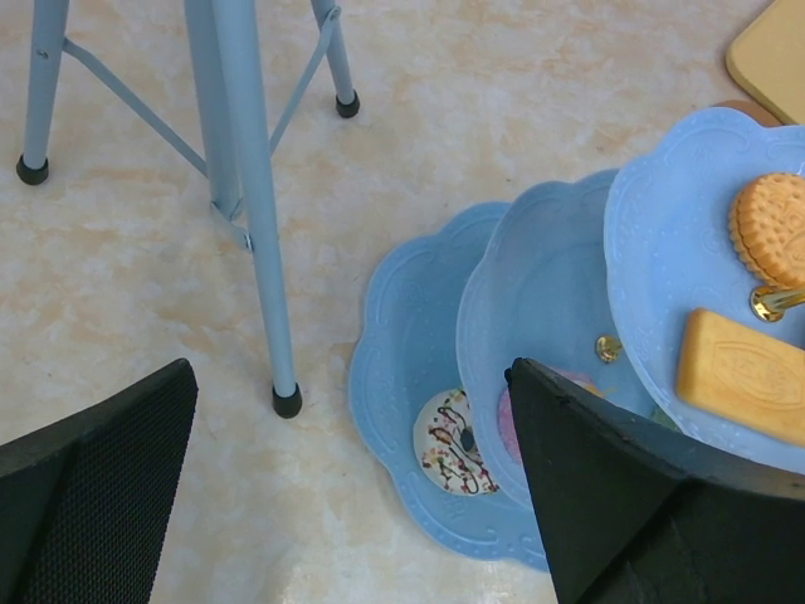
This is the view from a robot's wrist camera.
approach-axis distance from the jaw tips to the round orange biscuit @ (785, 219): 78 millimeters
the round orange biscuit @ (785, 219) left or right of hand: right
